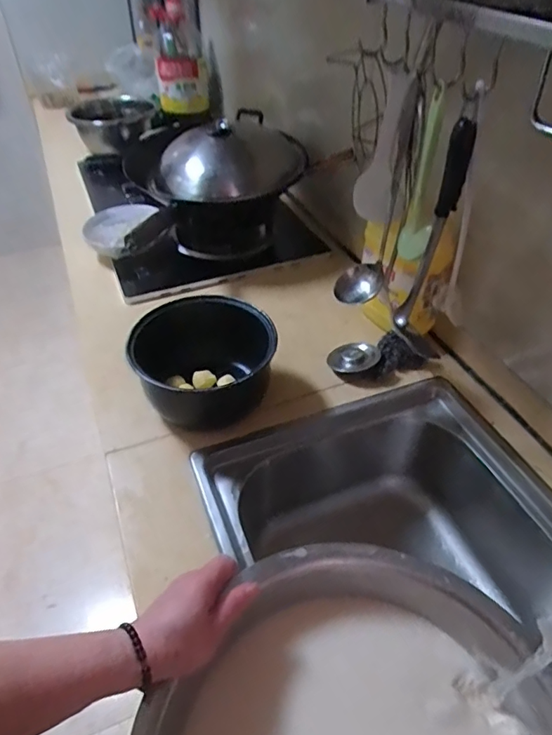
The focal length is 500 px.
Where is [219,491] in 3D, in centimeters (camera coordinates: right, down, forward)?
(-7.6, 16.7, 67.0)

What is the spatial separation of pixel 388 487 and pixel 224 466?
29.7 centimetres

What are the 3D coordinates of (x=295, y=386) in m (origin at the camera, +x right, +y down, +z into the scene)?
(0.029, 0.030, 0.764)

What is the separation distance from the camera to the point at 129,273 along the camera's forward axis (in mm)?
1027

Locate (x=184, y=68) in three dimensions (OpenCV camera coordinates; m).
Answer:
(-0.278, -0.904, 1.531)

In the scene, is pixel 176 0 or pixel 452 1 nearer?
pixel 452 1

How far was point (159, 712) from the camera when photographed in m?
0.39

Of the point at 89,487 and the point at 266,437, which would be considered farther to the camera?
the point at 89,487

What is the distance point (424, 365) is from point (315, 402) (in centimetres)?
21.2

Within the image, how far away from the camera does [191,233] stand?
101.0 centimetres

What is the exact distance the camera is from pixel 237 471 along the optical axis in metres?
0.70

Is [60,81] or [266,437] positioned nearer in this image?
[266,437]

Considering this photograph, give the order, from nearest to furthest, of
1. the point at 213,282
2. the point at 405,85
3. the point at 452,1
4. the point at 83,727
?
the point at 405,85, the point at 452,1, the point at 213,282, the point at 83,727

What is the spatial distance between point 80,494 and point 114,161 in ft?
3.29

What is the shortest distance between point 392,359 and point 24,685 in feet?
2.12

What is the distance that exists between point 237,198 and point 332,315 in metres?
0.29

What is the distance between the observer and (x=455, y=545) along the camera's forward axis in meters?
0.79

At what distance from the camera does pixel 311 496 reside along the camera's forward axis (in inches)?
31.75

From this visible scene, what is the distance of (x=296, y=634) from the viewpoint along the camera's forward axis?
18.28 inches

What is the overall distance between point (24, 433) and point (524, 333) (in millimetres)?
1696

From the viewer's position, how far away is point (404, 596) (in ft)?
1.54

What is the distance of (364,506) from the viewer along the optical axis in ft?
2.70

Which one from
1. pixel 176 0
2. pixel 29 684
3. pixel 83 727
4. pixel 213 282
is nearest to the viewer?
pixel 29 684
